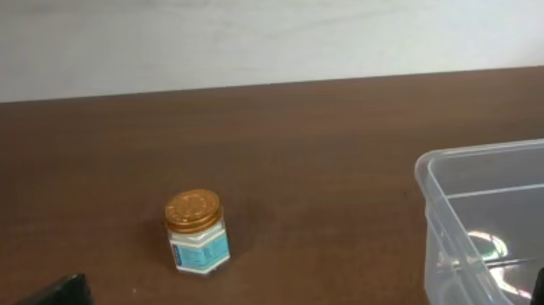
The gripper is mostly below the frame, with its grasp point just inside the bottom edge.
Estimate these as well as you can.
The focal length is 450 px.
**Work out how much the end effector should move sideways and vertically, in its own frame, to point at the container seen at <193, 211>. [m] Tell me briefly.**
Shift 0.084 meters to the left and 0.110 meters down.

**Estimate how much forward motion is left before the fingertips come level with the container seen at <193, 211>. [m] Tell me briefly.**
The container seen at <193, 211>: 0.183 meters.

